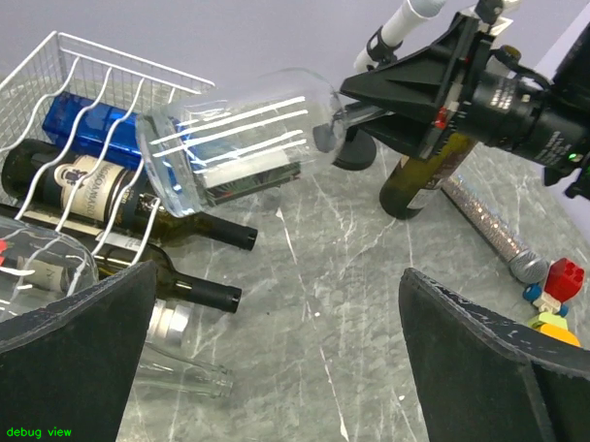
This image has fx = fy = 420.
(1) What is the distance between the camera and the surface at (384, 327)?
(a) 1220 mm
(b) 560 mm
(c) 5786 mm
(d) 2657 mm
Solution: (b) 560 mm
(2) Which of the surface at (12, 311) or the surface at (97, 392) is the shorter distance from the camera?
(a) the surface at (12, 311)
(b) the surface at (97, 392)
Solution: (b) the surface at (97, 392)
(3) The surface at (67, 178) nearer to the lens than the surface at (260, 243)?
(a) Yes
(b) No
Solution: (a) Yes
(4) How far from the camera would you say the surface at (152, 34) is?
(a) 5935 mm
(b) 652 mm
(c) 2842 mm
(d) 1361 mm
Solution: (b) 652 mm
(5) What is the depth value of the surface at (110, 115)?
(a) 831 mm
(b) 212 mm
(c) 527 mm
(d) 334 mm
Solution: (c) 527 mm
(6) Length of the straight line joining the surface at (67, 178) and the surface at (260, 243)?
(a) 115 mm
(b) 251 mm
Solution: (b) 251 mm
